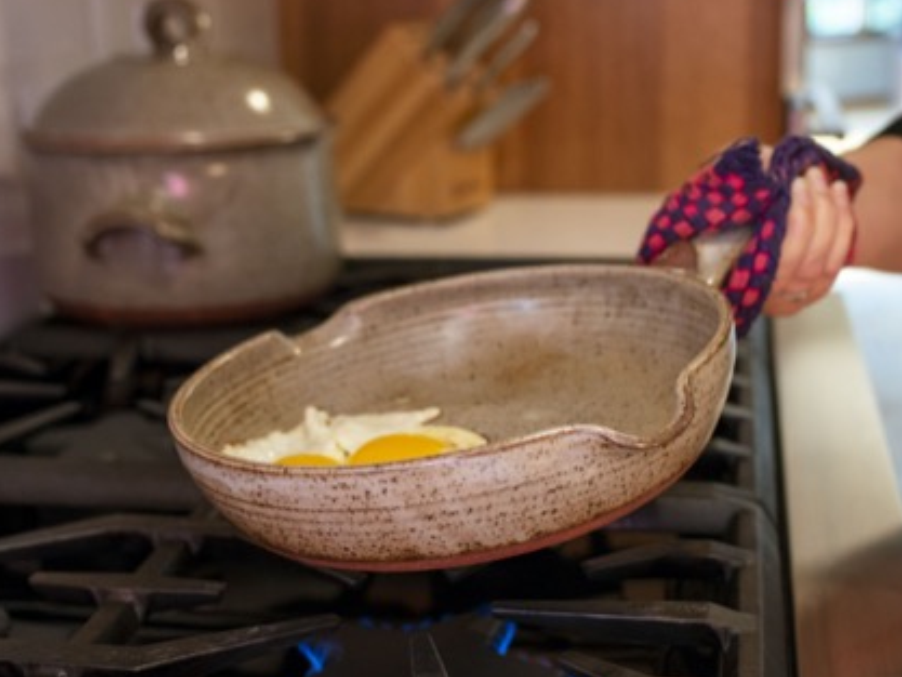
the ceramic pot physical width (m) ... 0.2
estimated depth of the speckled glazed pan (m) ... 1.2
